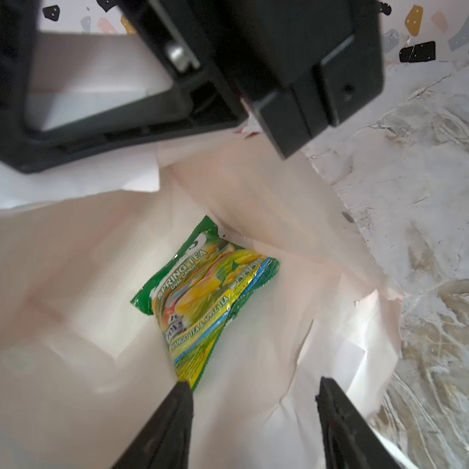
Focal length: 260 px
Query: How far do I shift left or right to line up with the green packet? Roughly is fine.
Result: 0.05 m left
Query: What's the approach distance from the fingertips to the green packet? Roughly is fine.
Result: ~0.13 m
